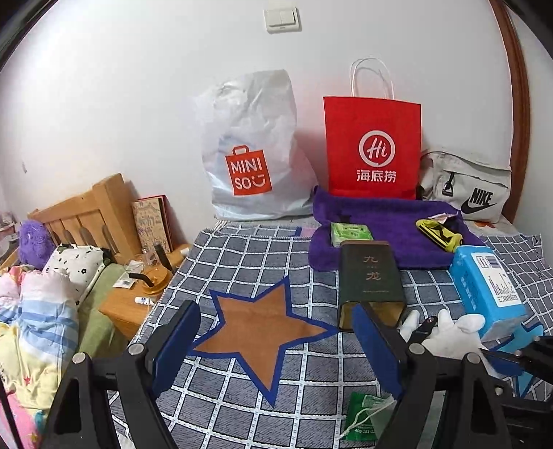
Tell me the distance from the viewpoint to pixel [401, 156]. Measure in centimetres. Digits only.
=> 43.4
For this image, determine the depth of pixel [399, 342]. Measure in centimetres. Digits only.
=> 7.0
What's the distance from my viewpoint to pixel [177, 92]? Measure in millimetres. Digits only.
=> 542
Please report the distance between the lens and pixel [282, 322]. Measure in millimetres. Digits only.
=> 272
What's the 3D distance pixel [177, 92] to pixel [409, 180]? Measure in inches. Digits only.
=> 27.0
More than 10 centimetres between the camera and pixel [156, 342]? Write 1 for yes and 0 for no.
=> 0
